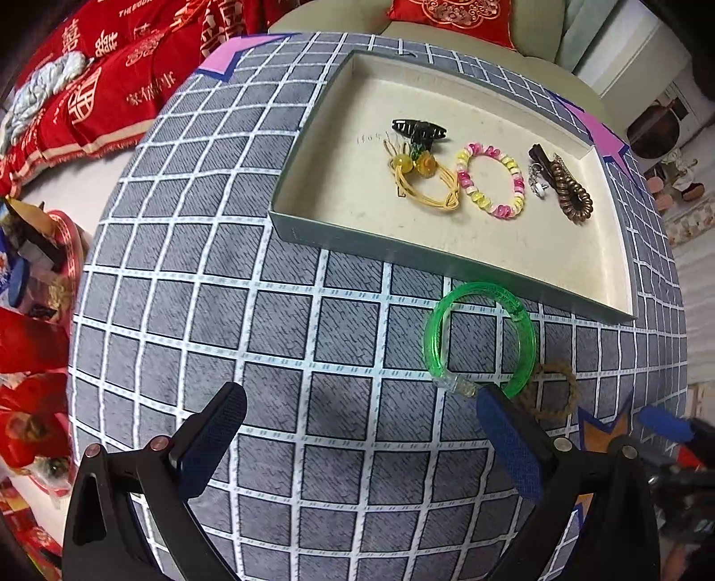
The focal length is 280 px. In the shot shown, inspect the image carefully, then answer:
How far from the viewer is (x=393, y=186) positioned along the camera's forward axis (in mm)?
177

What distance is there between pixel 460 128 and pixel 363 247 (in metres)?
0.162

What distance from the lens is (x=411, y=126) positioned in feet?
0.578

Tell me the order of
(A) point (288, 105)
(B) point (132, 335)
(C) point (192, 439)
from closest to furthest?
(C) point (192, 439) < (B) point (132, 335) < (A) point (288, 105)

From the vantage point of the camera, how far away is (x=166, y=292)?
149mm

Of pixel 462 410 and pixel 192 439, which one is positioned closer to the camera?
pixel 192 439

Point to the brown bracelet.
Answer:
(554, 393)

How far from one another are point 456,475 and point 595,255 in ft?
0.750

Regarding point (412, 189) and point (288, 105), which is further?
point (288, 105)

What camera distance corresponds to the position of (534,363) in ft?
0.524

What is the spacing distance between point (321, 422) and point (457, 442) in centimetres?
8.3

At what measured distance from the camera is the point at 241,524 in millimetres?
122

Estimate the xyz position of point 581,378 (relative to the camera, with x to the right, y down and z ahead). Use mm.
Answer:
(176, 58, 163)

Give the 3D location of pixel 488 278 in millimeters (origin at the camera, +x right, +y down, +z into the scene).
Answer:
(76, -16, 152)

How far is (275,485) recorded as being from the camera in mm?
132

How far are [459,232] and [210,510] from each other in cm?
25.1

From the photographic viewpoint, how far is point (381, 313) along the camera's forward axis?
159 millimetres

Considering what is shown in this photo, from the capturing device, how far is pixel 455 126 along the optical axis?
0.656 feet
